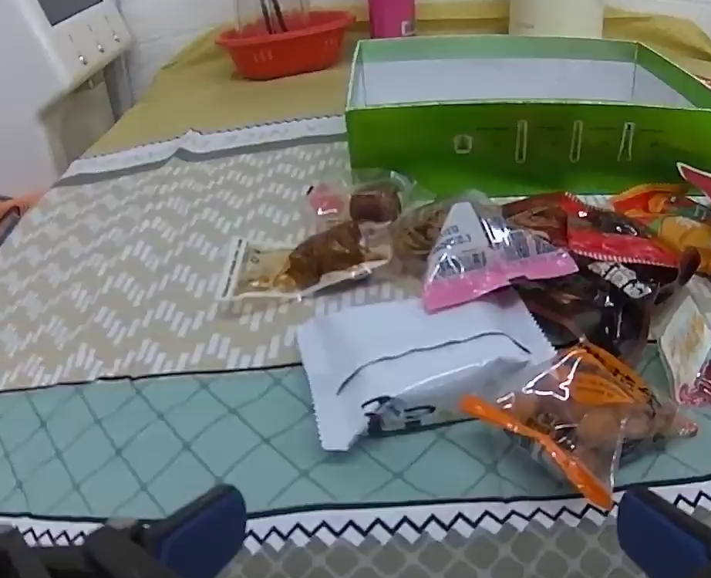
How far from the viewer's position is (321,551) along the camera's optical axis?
18.5 cm

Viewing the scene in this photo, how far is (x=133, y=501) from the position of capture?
215 mm

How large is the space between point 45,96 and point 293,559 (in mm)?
667

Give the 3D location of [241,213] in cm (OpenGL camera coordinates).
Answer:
(-8.0, 5.4, -39.8)

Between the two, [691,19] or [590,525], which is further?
[691,19]

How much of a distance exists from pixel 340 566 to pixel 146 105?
66.2cm

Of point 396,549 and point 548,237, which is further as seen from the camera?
point 548,237

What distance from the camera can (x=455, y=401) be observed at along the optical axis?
219 mm

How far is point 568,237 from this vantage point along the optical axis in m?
0.282

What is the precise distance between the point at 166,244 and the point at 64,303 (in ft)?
0.265

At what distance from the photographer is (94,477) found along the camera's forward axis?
227 millimetres

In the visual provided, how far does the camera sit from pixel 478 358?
0.221m

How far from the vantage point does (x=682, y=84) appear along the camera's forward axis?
407 millimetres

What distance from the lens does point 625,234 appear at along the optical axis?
0.283 meters

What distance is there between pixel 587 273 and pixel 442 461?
4.90 inches

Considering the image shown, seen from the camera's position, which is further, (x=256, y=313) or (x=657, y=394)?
(x=256, y=313)

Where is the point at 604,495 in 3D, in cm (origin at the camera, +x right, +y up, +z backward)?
(7.9, -6.5, -16.3)

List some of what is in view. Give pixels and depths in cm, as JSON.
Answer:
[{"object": "pink-edged packet", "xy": [482, 255], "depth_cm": 25.9}, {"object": "red basket", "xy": [284, 43], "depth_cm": 64.4}, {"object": "white pouch", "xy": [419, 363], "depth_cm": 22.3}, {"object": "green box", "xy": [543, 136], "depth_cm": 34.5}, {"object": "orange peanut bag", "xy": [581, 410], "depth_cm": 18.4}]
